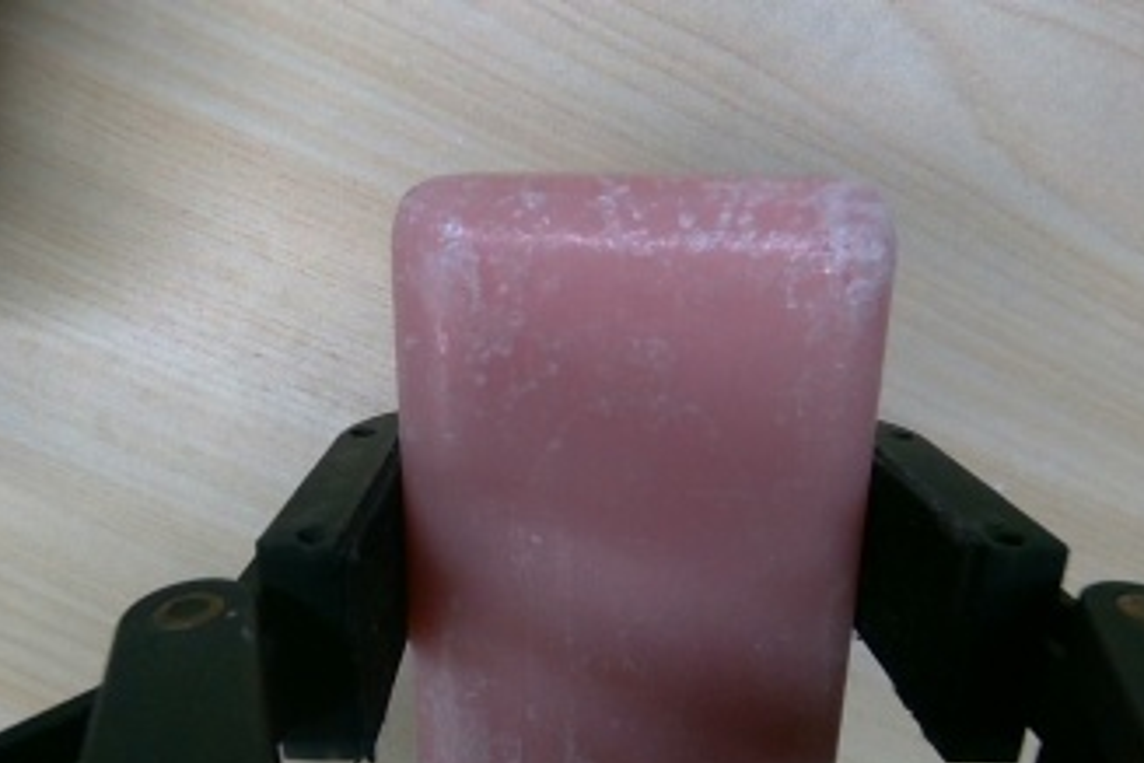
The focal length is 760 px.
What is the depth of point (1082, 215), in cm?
14.3
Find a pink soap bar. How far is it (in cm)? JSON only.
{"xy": [638, 316], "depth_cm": 7.4}
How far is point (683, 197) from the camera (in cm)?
7.3
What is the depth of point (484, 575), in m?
0.082
